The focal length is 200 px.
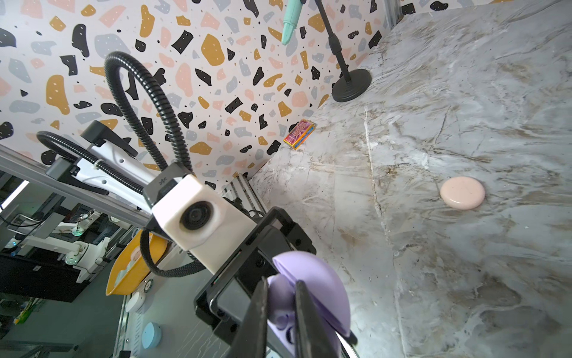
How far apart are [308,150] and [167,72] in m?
0.411

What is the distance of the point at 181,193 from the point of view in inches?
4.57

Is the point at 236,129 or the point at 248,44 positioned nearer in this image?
the point at 248,44

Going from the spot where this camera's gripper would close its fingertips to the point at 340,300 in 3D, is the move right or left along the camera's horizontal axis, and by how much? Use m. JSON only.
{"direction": "right", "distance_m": 0.028}

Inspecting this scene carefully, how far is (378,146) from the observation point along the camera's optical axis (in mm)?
441

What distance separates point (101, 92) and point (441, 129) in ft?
2.425

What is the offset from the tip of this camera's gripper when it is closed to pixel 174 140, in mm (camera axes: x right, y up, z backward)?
(-81, 76, -59)

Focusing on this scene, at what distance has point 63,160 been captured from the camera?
276mm

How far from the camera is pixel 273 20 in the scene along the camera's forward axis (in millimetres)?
557

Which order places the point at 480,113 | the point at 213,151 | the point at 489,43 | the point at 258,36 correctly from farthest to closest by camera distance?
1. the point at 213,151
2. the point at 258,36
3. the point at 489,43
4. the point at 480,113

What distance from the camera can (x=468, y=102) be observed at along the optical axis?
0.378m

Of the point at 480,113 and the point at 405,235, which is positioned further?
the point at 480,113

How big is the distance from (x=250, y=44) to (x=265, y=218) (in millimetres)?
540

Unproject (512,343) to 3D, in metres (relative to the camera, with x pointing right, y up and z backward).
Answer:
(0.246, -0.166, -0.213)

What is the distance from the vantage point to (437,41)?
505 millimetres

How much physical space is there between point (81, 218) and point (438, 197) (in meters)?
1.304

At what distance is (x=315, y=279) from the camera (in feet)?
0.320

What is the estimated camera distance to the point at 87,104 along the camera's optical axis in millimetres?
466

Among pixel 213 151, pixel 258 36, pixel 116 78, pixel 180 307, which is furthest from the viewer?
pixel 213 151

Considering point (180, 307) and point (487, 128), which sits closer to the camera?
point (487, 128)

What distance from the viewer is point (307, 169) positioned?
52.6cm

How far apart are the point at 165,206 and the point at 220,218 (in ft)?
0.105

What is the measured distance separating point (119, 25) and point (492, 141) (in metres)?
0.749

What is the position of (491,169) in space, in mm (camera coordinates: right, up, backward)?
(319, 11, -304)

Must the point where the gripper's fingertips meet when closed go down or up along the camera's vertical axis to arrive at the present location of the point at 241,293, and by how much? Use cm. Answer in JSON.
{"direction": "down", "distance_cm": 2.3}

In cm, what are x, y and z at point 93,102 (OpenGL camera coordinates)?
(-44.2, 16.4, -47.0)

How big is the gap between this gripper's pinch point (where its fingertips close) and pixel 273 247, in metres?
0.056
